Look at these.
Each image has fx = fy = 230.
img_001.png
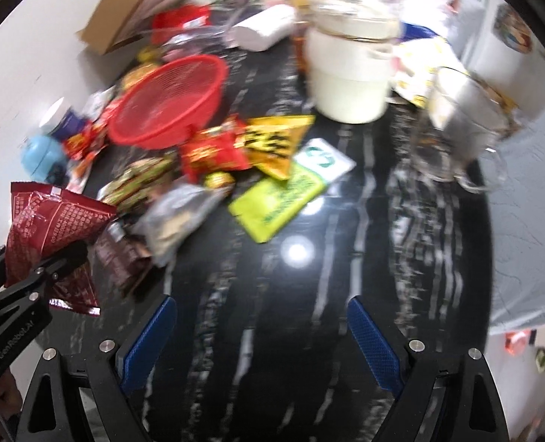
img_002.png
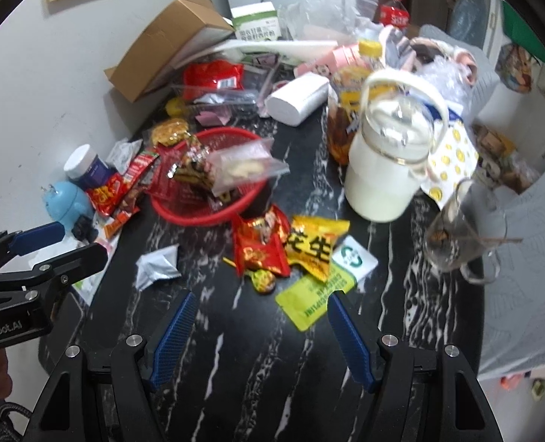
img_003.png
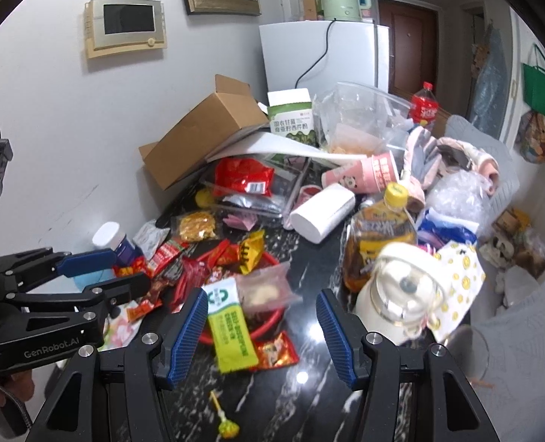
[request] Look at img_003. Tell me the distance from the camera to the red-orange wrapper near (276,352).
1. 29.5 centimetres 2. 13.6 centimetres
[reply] 1
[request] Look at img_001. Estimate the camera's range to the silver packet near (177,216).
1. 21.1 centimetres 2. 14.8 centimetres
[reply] 1
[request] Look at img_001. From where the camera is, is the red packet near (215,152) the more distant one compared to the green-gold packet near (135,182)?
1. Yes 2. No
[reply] 1
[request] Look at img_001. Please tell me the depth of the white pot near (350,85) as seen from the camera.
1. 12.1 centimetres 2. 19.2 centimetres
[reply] 2
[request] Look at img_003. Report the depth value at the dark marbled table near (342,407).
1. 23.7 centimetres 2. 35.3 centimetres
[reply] 1
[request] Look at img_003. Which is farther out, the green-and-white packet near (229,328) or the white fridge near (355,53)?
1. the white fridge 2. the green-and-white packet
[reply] 1
